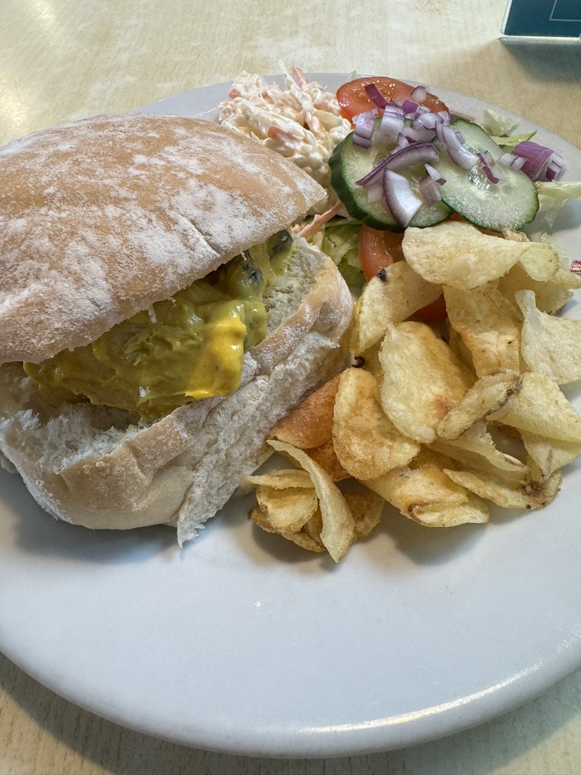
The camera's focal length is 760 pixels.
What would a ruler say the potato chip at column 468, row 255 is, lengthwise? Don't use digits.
two inches
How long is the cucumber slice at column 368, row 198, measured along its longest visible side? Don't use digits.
two inches
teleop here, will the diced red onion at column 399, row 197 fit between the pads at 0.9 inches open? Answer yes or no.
yes
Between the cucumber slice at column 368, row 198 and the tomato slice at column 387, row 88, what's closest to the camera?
the cucumber slice
